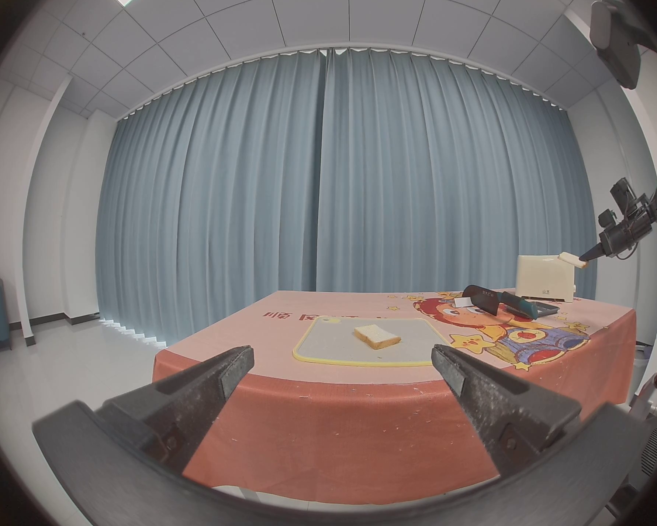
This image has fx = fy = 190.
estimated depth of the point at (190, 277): 138.5 cm.
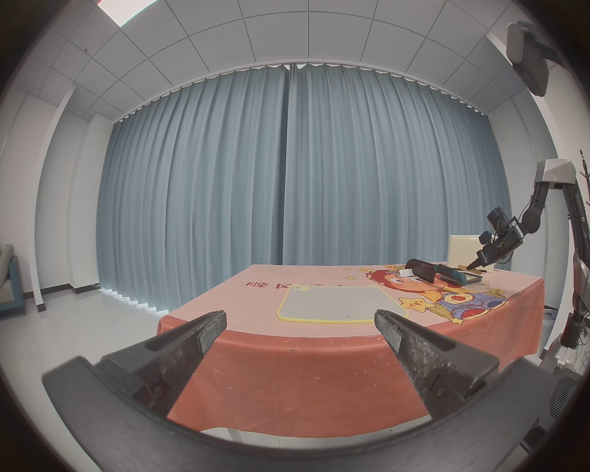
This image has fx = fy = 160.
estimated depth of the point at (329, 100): 125.6 cm.
